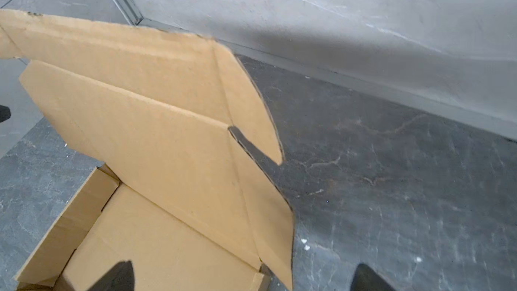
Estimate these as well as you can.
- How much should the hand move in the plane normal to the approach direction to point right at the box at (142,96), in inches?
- left: 2.6 inches / up: 1.2 inches
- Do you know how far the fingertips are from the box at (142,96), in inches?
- 5.0 inches
